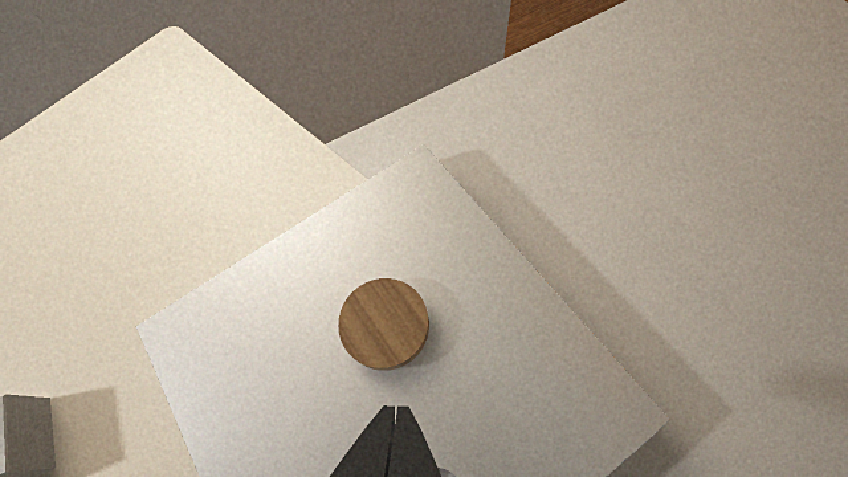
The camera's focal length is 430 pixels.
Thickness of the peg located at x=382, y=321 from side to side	48 mm
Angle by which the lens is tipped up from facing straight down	24 degrees
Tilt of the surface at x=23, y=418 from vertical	0 degrees
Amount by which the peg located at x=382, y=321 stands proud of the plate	11 mm
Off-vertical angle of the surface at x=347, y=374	90 degrees
